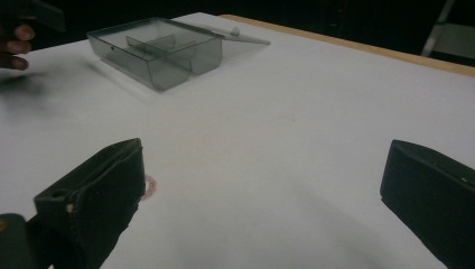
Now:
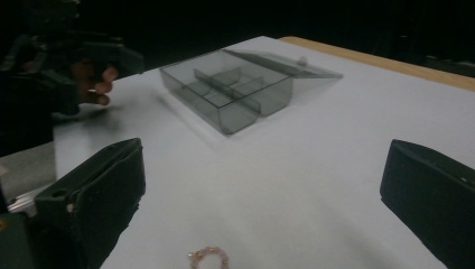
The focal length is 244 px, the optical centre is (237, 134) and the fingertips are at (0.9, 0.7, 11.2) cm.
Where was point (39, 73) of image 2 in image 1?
out of view
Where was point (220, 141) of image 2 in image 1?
[152, 97]
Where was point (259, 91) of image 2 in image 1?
[188, 48]
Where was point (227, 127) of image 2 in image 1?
[159, 83]
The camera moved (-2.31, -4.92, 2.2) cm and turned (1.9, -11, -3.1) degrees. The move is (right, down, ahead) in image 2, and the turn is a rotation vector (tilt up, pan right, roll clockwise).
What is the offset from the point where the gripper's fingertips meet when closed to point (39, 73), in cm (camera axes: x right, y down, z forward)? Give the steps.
Match in image 1: out of view, so can't triangulate
Depth ~ 23.9 cm
Right of the camera = (x - centre x) * depth / focal length = (39 - 237) * 23.9 / 244 = -19.4 cm
Down from the camera = (y - centre y) * depth / focal length = (73 - 134) * 23.9 / 244 = -6.0 cm
From the fingertips = (right, down, depth) - fingertips = (-19.4, -6.0, 23.9) - (0.9, 0.7, 11.2) = (-20.3, -6.7, 12.7) cm
If I closed now, would that point be between the fingertips? no
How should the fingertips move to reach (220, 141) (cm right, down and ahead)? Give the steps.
Match in image 1: (152, 97)
Lens distortion: small
Corrected for the turn = (152, 97) rotated by (-1.9, 11, 3.1) degrees = (204, 104)
Parallax in y = 104 - 141 = -37 px
Pixels from centre = 104 - 134 = -30 px
Depth = (focal length * move down - pixels from centre * move ahead) / parallax = (244 * (-4.92) - (-30) * 2.2) / (-37) = (-1200.48 - (-66)) / (-37) = -1134.48 / (-37) = 30.7 cm
Right of the camera = (x - centre x) * depth / focal length = (220 - 237) * 30.7 / 244 = -2.1 cm
Down from the camera = (y - centre y) * depth / focal length = (141 - 134) * 30.7 / 244 = 0.9 cm
From the fingertips = (right, down, depth) - fingertips = (-2.1, 0.9, 30.7) - (0.9, 0.7, 11.2) = (-3.0, 0.2, 19.5) cm
If I closed now, would that point be between the fingertips? no
